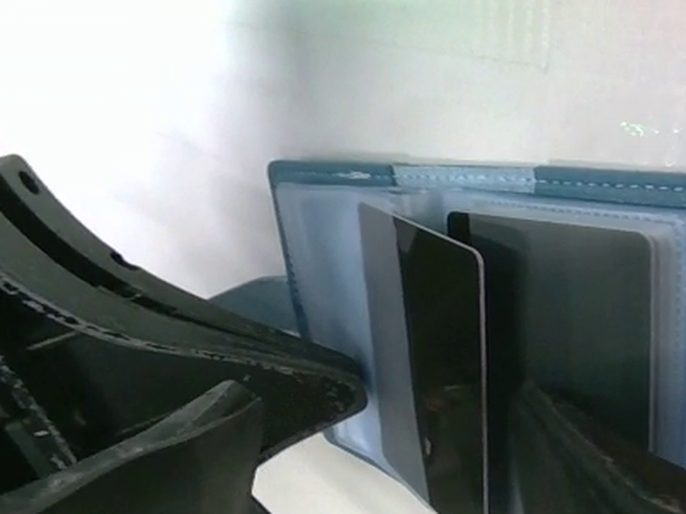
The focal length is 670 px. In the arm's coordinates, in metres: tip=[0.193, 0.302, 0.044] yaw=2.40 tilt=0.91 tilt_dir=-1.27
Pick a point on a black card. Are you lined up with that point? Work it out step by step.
Black card: at (441, 279)
Spot straight below the gripper: (457, 365)
Gap right in the image ≈ -0.006 m
Gap up in the image ≈ 0.020 m
Image right, in the arm's axes = (cos(yaw), sin(yaw)) = (cos(2.40), sin(2.40)) = (-0.737, 0.675)
Image up, in the arm's axes = (-sin(yaw), cos(yaw)) = (-0.675, -0.737)
Move = gap right · image right + gap up · image up = -0.006 · (-0.737, 0.675) + 0.020 · (-0.675, -0.737) = (-0.009, -0.019) m
Goal = tip + move = (0.193, 0.302) + (-0.009, -0.019) = (0.184, 0.283) m
Length of the move = √((-0.009)² + (-0.019)²) = 0.021 m
Lined up (within 0.02 m)? 0.021 ≥ 0.02, so no
